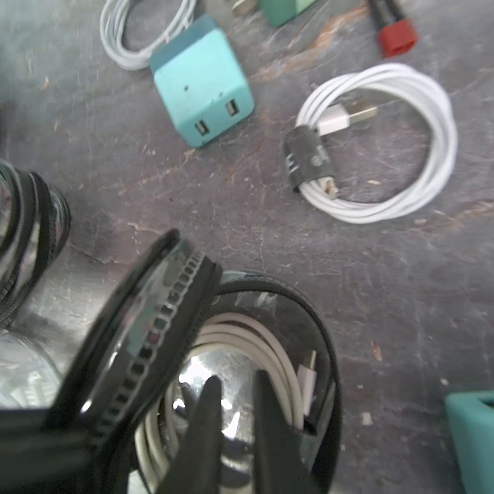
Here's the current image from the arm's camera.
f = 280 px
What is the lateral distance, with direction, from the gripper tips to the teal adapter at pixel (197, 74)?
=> left by 0.7 inches
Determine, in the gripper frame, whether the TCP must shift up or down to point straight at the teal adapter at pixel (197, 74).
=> up
